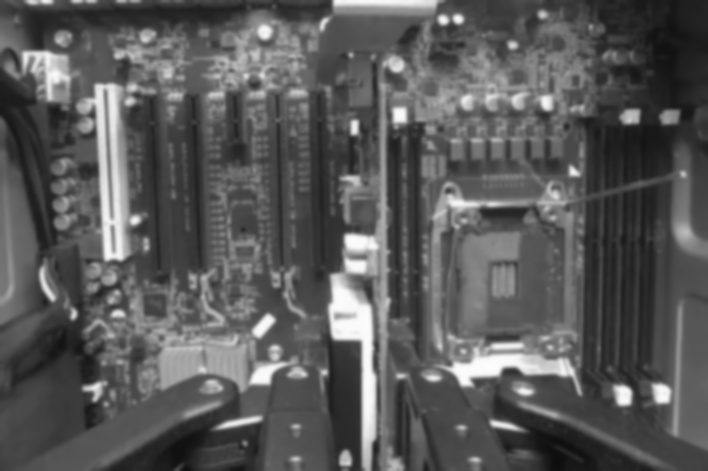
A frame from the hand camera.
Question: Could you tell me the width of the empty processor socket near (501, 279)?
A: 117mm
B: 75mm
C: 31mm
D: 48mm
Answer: D

